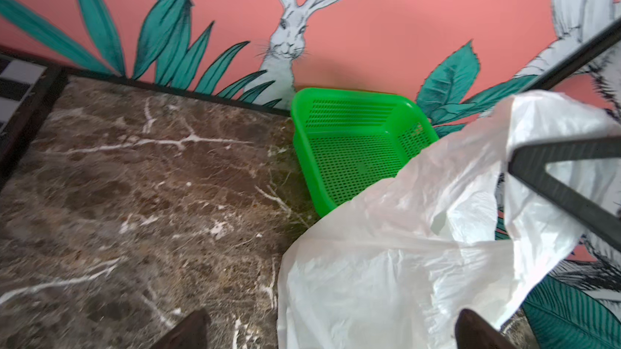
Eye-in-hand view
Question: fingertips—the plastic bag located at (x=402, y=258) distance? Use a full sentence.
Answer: The distance from the fingertips to the plastic bag located at (x=402, y=258) is 120 millimetres.

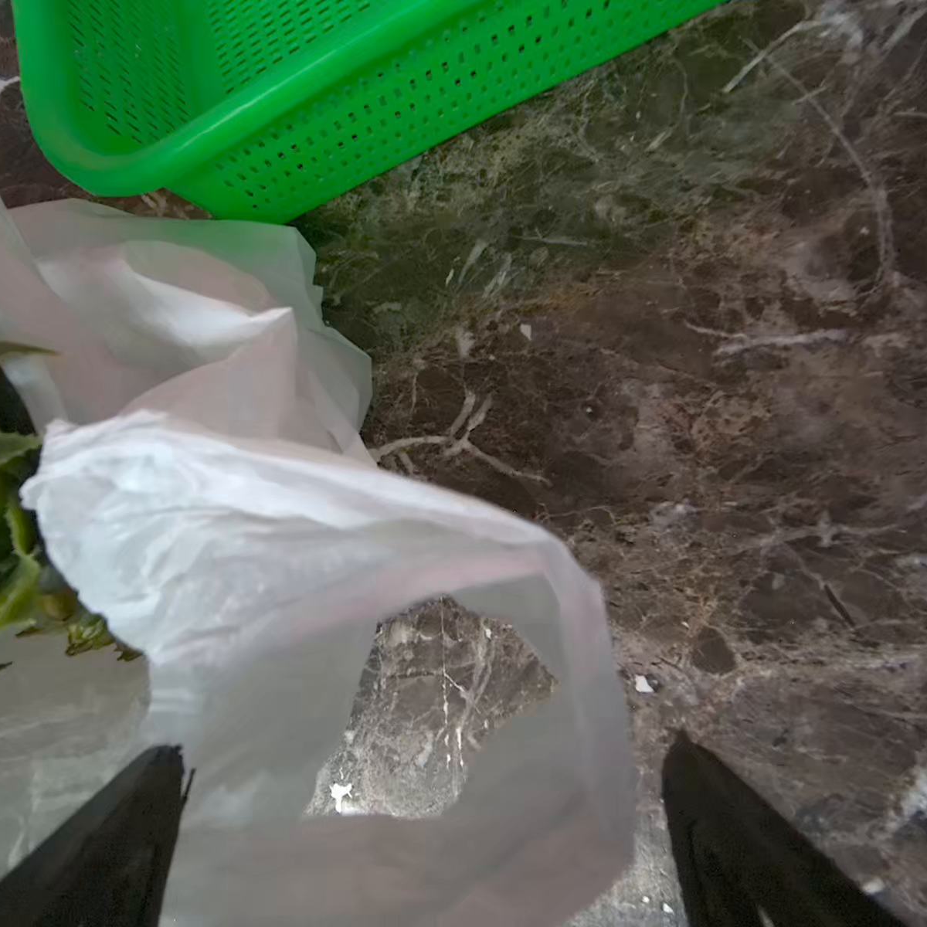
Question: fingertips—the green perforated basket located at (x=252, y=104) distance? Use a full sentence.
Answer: The distance from the fingertips to the green perforated basket located at (x=252, y=104) is 215 millimetres.

